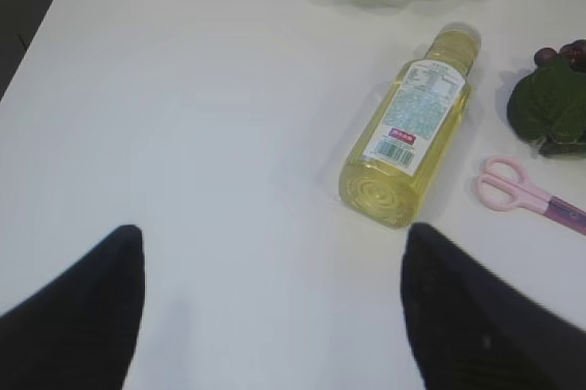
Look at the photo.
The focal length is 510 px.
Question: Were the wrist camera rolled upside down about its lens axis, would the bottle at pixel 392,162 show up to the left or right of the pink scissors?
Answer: right

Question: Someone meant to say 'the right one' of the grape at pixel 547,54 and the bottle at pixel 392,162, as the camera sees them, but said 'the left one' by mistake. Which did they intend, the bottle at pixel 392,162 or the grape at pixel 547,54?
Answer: the grape

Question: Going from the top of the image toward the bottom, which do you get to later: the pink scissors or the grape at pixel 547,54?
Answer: the pink scissors

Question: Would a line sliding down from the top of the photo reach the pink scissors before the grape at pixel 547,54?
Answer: no

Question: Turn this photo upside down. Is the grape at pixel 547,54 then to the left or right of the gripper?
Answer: left

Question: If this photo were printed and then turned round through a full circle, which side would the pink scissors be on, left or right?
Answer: right

